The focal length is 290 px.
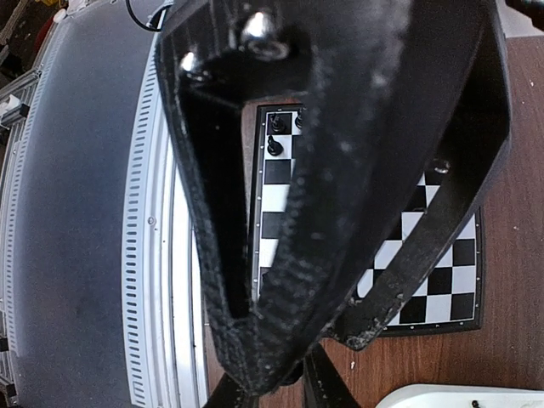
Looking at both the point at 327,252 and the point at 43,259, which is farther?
the point at 43,259

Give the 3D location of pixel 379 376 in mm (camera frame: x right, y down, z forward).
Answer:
(122, 207, 284)

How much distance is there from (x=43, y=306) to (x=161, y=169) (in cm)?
34.8

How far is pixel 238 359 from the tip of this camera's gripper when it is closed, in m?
0.046

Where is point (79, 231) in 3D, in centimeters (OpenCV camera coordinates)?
(-31.7, 4.7, 38.8)

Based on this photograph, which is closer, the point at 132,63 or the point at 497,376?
the point at 497,376

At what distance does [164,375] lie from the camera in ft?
1.058

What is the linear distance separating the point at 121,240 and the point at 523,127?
612mm

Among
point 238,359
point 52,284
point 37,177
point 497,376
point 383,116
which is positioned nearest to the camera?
point 383,116

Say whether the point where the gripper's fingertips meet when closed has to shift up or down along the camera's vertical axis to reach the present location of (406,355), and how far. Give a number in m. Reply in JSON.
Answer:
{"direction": "down", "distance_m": 0.126}

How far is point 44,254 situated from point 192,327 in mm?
323

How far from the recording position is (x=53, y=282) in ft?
1.251

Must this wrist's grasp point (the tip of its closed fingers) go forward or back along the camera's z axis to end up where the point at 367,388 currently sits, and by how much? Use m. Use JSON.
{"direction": "forward", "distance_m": 0.191}

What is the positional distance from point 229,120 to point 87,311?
0.452 m

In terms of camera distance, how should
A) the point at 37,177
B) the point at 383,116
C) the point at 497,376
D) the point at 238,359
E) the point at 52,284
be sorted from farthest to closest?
the point at 37,177, the point at 52,284, the point at 497,376, the point at 238,359, the point at 383,116

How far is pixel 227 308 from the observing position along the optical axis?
55mm

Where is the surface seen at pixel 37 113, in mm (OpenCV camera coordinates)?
(-543, -202, 478)

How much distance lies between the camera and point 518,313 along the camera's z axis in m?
0.263

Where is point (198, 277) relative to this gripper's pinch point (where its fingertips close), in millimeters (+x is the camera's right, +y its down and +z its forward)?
(-99, 40, 252)

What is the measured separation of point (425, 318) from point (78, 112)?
0.643 metres

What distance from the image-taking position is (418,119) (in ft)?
0.087

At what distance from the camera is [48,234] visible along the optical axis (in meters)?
0.402

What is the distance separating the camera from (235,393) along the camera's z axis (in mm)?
62

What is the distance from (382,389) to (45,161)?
2.213 feet

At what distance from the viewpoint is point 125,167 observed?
1.289 ft

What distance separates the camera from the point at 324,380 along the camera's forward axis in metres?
0.068
